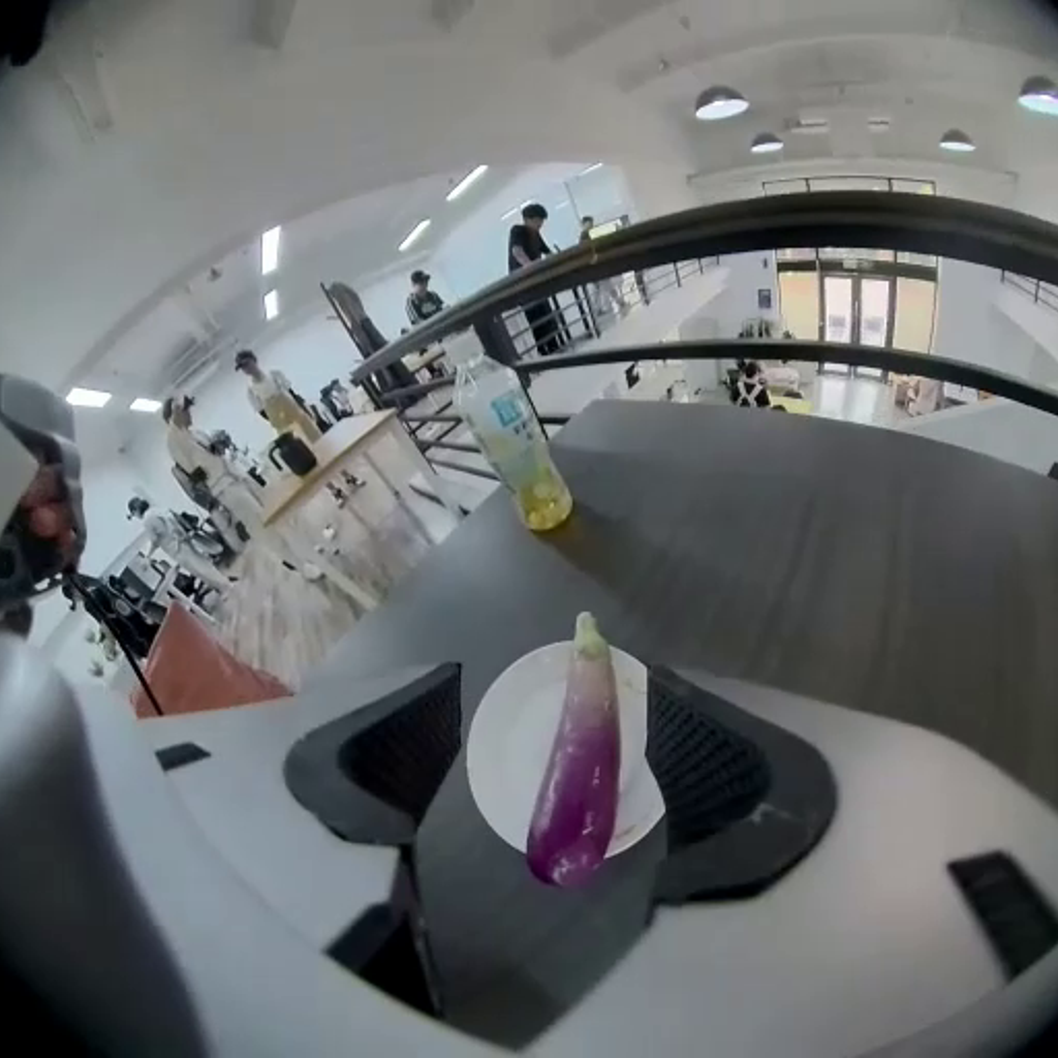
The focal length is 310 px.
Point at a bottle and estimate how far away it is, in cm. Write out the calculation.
Pixel: (521, 459)
Endpoints: (476, 444), (536, 416)
Span in the image = sqrt((536 - 476)^2 + (444 - 416)^2) = 66 px
Real span ≈ 6.2 cm
Distance = focal length * real span / span in the image = 310 * 6.2 / 66 = 29.1 cm
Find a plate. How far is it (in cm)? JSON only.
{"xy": [505, 767], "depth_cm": 18.5}
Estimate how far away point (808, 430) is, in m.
0.306
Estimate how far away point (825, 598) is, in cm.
18.6
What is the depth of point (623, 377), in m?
3.581
